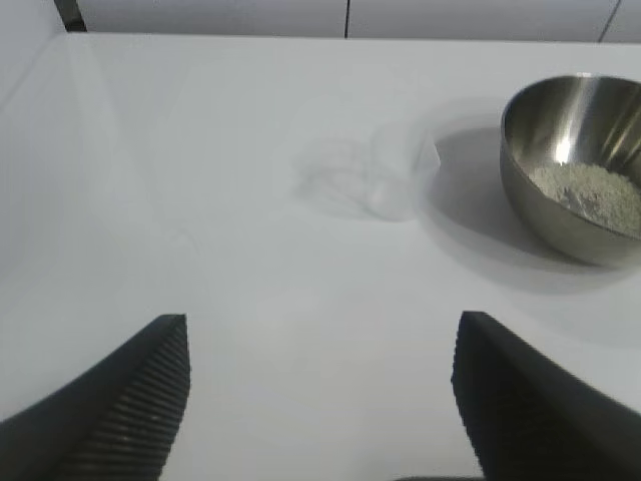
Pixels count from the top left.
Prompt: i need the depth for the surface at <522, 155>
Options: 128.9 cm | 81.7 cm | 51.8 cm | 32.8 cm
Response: 51.8 cm

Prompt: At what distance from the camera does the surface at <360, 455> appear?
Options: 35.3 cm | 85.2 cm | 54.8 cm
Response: 35.3 cm

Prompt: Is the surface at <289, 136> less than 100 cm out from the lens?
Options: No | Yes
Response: Yes

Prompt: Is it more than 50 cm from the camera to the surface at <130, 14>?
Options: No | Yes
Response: Yes

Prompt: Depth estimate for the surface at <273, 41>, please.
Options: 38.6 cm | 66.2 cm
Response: 66.2 cm

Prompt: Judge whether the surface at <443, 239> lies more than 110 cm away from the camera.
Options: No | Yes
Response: No

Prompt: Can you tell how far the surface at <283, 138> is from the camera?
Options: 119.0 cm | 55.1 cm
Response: 55.1 cm

